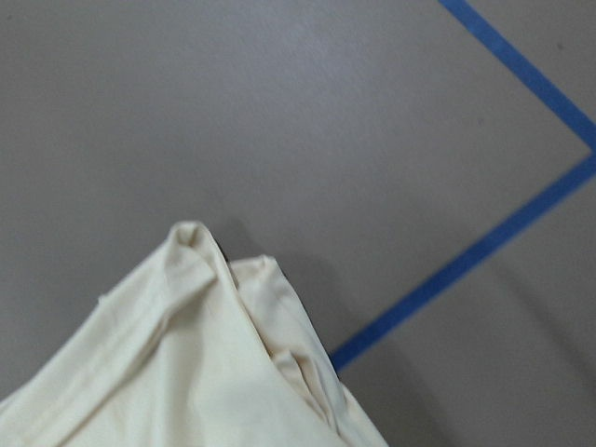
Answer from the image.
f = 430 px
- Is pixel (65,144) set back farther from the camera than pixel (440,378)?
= yes
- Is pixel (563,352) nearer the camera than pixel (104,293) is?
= yes
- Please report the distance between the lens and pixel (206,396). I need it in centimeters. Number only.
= 22.8
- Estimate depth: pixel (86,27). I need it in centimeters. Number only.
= 29.0
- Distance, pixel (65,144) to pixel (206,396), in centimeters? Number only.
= 18.6
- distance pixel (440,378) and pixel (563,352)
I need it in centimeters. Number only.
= 6.0
